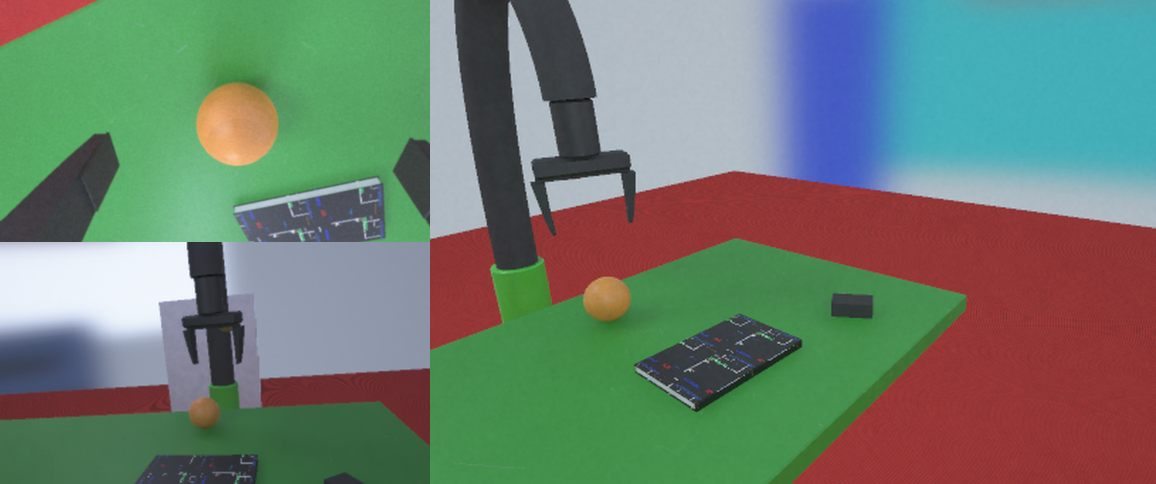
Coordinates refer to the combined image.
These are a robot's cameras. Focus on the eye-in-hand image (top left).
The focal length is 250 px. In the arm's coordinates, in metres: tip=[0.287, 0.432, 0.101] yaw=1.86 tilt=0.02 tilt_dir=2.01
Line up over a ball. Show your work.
Ball: pixel (237, 124)
Where the gripper would land: (241, 33)
Error right in the picture: about -0.005 m
Error up in the picture: about -0.044 m
Picture right, in the arm's axes = (cos(yaw), sin(yaw)) = (cos(1.86), sin(1.86)) = (-0.285, 0.958)
Picture up, in the arm's axes = (-sin(yaw), cos(yaw)) = (-0.958, -0.285)
Move = error right * picture right + error up * picture up = -0.005 * (-0.285, 0.958) + (-0.044) * (-0.958, -0.285) = (0.044, 0.008) m
Target = tip + move = (0.287, 0.432) + (0.044, 0.008) = (0.331, 0.440) m
Length of the move = sqrt(0.044^2 + 0.008^2) = 0.045 m
Lined up to begin with (within 0.02 m)? 0.045 >= 0.02, so no
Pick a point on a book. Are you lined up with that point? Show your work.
Book: pixel (314, 218)
Where the gripper would land: (241, 33)
Error right in the picture: about 0.100 m
Error up in the picture: about -0.240 m
Picture right, in the arm's axes = (cos(yaw), sin(yaw)) = (cos(1.86), sin(1.86)) = (-0.285, 0.958)
Picture up, in the arm's axes = (-sin(yaw), cos(yaw)) = (-0.958, -0.285)
Move = error right * picture right + error up * picture up = 0.100 * (-0.285, 0.958) + (-0.240) * (-0.958, -0.285) = (0.201, 0.164) m
Target = tip + move = (0.287, 0.432) + (0.201, 0.164) = (0.488, 0.596) m
Length of the move = sqrt(0.201^2 + 0.164^2) = 0.259 m
Lined up (within 0.02 m)? 0.259 >= 0.02, so no
